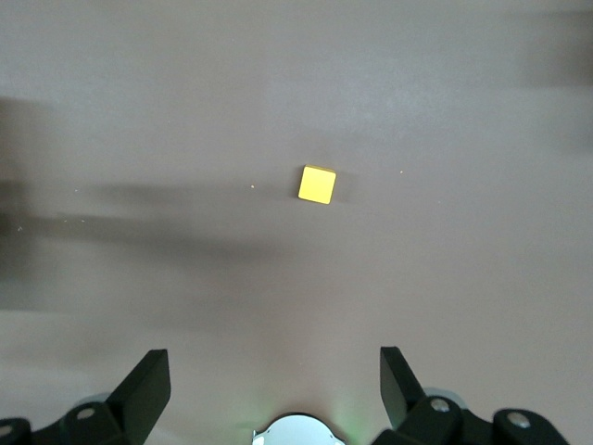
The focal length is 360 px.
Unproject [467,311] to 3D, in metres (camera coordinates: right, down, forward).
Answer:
(0.301, 0.155, 0.636)

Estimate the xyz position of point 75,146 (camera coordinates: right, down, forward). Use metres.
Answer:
(-0.380, -0.131, 0.605)

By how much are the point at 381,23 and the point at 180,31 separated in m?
0.31

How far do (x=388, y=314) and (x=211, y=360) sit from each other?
0.35 m

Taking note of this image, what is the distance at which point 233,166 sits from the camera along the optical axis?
597 mm

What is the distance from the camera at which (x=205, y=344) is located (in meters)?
0.69

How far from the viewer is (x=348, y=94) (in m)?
0.56

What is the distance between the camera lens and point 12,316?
69.9cm

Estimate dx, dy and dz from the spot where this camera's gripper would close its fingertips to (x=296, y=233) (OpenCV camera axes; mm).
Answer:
(6, -44, 456)

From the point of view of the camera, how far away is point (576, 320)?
0.63 m

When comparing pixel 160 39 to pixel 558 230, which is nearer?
pixel 160 39

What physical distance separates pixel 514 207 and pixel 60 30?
0.78 m

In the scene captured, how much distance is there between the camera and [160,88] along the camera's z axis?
0.57 m

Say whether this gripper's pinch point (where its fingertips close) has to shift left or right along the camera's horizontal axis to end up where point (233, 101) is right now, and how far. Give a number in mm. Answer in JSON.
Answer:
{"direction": "left", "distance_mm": 93}

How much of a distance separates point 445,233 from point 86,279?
655 millimetres

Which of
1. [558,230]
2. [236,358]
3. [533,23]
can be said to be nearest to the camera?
[533,23]

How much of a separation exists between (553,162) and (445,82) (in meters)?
0.22

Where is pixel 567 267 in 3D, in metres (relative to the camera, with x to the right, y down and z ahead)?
(0.457, 0.074, 0.604)

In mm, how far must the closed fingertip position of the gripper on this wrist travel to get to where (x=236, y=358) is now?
574

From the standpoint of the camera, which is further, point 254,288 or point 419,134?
point 254,288

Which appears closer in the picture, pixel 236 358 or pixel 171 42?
pixel 171 42

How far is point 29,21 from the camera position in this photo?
559mm

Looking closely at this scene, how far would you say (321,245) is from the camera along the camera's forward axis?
2.042ft

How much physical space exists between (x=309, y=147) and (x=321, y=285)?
24.1 centimetres

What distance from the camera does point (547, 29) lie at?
517 millimetres

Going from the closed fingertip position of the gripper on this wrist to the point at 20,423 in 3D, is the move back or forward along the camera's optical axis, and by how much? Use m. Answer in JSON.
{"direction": "back", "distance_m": 0.064}

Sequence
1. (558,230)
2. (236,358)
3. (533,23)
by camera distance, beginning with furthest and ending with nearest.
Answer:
1. (236,358)
2. (558,230)
3. (533,23)
